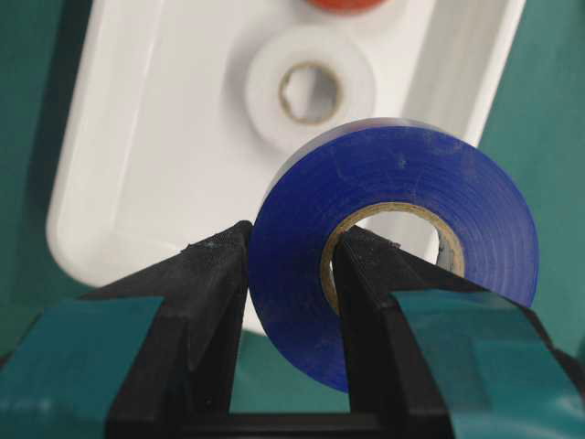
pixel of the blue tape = (402,192)
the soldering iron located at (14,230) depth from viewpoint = not visible
